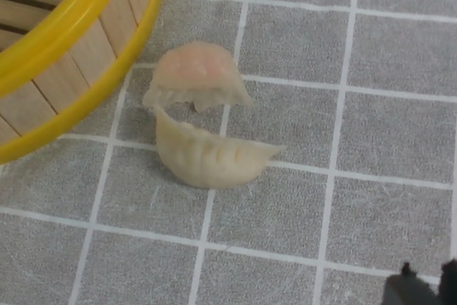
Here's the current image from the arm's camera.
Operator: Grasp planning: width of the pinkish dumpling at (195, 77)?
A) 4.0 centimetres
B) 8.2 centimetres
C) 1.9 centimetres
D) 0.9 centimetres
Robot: A) 4.0 centimetres
